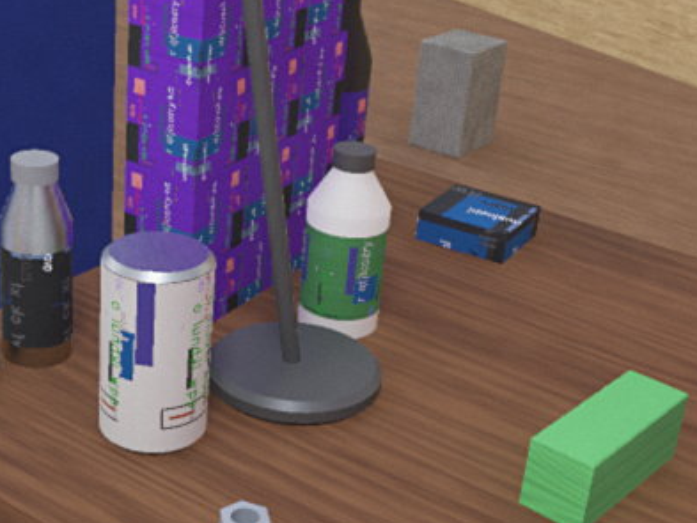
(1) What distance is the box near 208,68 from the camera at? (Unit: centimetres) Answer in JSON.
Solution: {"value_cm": 82.3}
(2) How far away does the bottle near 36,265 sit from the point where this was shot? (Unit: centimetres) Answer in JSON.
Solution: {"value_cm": 80.8}
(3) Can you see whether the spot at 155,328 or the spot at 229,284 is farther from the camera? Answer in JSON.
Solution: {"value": "spot at 229,284"}
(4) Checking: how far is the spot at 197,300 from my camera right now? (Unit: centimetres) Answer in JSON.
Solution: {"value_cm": 72.7}
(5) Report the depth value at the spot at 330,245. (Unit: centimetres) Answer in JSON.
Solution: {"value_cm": 89.1}
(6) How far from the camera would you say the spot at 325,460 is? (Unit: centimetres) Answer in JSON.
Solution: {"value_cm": 77.6}
